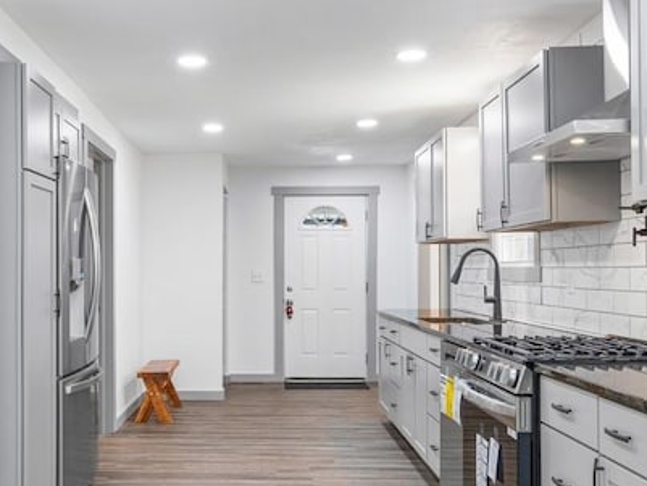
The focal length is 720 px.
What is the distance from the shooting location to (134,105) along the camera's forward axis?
16.6ft

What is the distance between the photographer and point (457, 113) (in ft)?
18.3

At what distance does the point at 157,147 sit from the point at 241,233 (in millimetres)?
1679

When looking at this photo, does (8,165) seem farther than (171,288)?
No

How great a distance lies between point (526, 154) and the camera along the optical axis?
3.12 metres

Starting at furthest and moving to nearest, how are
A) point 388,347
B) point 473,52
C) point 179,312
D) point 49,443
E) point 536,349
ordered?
1. point 179,312
2. point 388,347
3. point 473,52
4. point 49,443
5. point 536,349

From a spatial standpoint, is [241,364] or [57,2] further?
[241,364]

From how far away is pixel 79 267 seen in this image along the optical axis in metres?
3.69

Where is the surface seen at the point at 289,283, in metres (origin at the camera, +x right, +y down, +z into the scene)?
(-0.39, 0.46, 8.13)

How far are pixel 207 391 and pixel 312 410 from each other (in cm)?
118

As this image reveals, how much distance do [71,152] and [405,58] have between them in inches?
75.5

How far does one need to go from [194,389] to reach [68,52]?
401 centimetres

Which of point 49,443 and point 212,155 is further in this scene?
point 212,155

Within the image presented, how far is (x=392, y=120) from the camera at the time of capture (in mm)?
5743

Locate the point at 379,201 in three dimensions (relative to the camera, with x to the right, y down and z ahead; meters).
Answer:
(0.63, -0.47, 8.24)

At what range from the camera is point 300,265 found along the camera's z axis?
26.8ft

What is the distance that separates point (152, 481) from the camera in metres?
4.18

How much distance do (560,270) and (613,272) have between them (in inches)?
22.7

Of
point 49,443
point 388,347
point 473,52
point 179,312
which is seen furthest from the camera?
point 179,312

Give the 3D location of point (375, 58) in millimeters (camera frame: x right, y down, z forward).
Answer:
(286, -1034, 4104)

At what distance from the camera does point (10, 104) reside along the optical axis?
3.00 meters

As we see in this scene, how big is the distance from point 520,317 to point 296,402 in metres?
2.95

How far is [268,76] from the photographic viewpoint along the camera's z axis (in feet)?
14.4
